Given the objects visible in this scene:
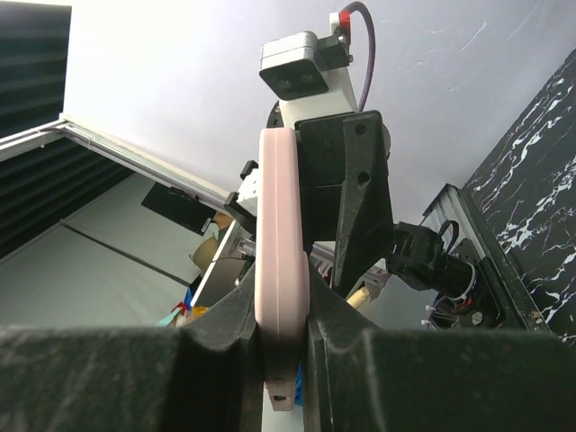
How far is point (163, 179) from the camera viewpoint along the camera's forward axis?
904 mm

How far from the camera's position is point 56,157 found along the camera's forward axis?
116.58 inches

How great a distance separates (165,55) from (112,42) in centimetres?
12.8

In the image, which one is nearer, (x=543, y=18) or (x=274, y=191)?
(x=274, y=191)

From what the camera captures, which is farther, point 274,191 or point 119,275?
point 119,275

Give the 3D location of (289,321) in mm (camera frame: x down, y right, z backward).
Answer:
(24, 0, -84)

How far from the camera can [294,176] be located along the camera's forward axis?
0.104 m

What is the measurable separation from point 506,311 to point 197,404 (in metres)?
0.525

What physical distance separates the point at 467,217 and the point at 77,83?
0.939 meters

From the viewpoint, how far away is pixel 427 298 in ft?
2.183

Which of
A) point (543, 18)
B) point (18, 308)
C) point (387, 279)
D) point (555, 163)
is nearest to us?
point (555, 163)

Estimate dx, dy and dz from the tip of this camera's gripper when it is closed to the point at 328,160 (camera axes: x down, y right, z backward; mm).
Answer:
(-64, 32, -116)

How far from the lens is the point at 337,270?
8.54 inches

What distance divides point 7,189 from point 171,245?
1325 mm

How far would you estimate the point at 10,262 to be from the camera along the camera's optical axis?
2.847 metres

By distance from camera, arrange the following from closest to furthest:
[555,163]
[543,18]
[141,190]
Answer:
[555,163]
[543,18]
[141,190]

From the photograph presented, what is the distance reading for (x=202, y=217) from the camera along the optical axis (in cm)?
103.8

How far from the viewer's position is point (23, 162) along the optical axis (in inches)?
105.30

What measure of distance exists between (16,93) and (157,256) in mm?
1609

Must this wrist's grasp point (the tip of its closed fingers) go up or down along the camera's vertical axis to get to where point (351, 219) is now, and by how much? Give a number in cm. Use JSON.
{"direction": "up", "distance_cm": 2.0}

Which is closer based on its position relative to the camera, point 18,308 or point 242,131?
point 242,131

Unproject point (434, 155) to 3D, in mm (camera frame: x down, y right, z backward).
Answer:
(-140, 318, -767)

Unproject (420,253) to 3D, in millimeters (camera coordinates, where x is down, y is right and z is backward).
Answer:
(49, 193, -515)

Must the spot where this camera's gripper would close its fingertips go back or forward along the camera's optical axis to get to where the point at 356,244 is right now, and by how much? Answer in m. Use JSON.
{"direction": "forward", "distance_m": 0.085}

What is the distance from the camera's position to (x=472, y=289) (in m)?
0.531

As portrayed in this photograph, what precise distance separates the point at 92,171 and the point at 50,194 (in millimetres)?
481

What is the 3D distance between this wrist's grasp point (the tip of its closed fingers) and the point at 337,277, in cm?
7.5
